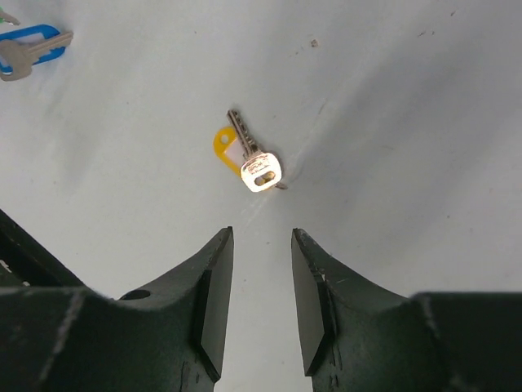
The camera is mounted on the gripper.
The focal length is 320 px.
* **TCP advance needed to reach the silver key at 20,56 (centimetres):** 12.8
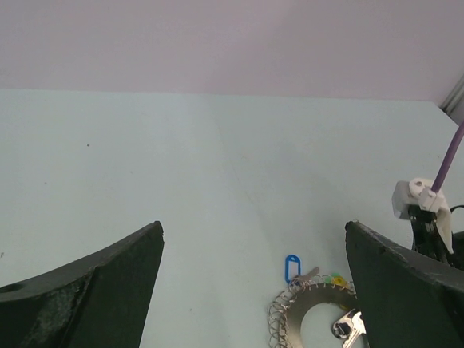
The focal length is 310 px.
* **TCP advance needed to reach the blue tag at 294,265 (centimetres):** 12.3
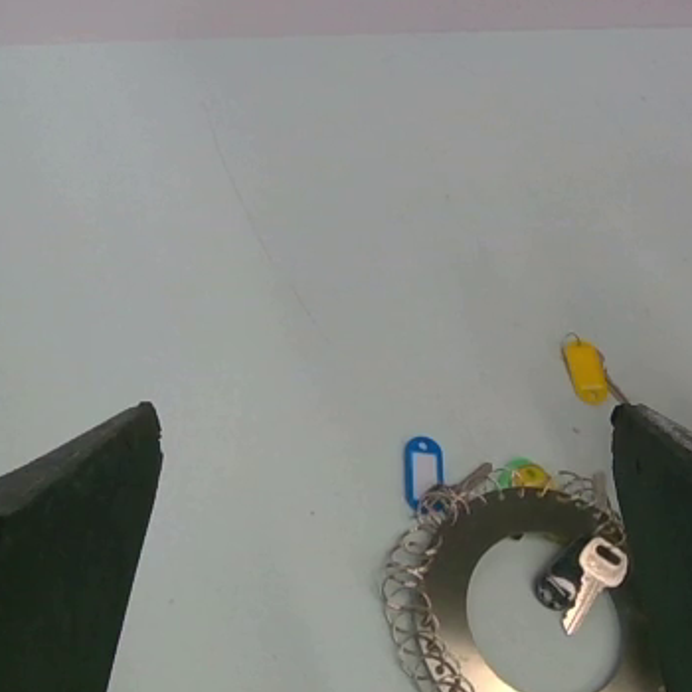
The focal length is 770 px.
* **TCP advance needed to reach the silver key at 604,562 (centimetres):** 8.7
